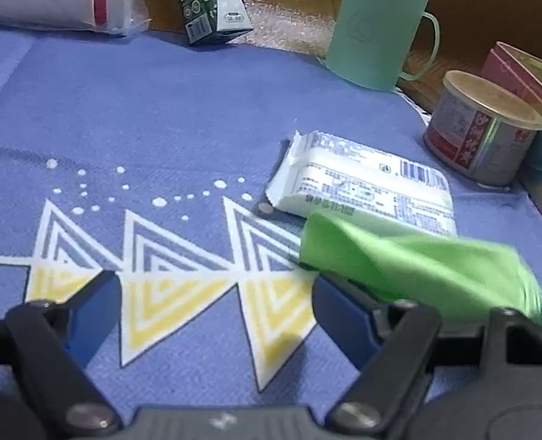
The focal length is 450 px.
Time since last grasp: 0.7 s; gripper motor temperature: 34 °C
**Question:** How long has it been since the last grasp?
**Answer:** It has been 0.7 s since the last grasp.

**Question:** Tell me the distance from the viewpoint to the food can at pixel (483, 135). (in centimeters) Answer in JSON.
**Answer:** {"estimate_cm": 28.7}

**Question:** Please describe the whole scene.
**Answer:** A gripper with dark jaws reaches over a blue cloth patterned with white and yellow triangles and white dots. A white printed packet and something bright green lie on the right. A can, a mug and some partly visible packages sit towards the back and right edge.

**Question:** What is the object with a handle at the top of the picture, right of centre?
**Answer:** It is a pale green mug.

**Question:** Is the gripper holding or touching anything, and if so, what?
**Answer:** A bright green cloth-like item, apparently touching it

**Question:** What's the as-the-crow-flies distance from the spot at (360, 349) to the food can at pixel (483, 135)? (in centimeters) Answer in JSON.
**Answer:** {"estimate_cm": 23.4}

